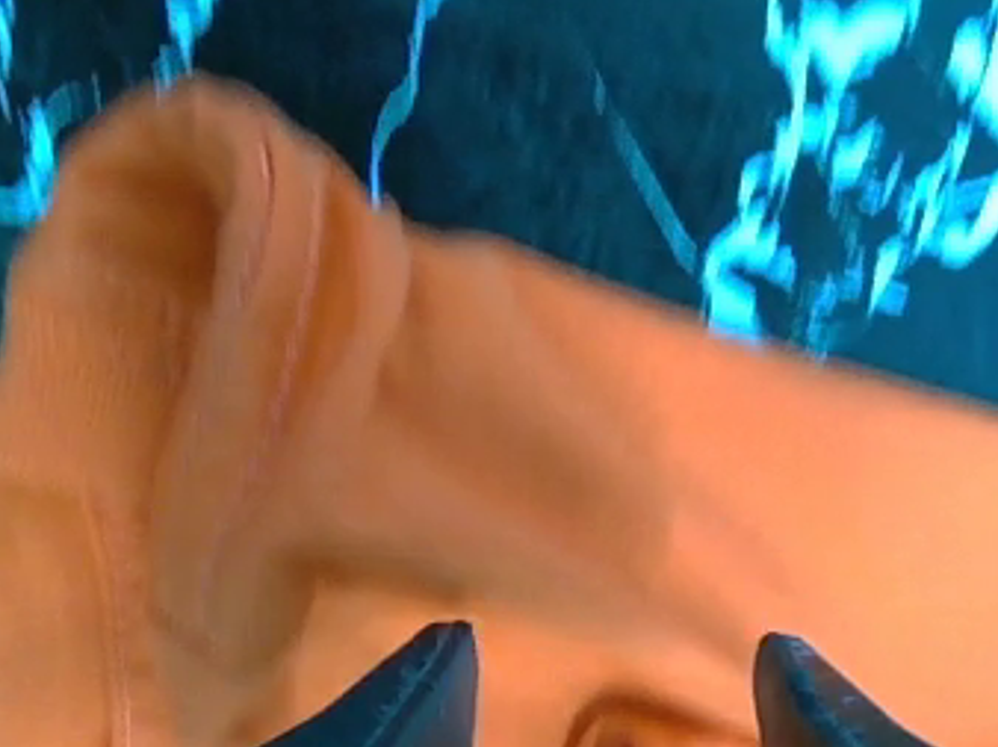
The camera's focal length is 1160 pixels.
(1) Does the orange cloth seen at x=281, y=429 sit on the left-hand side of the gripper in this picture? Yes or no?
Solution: Yes.
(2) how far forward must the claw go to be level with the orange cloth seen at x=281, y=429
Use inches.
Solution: Roughly 0.2 inches.
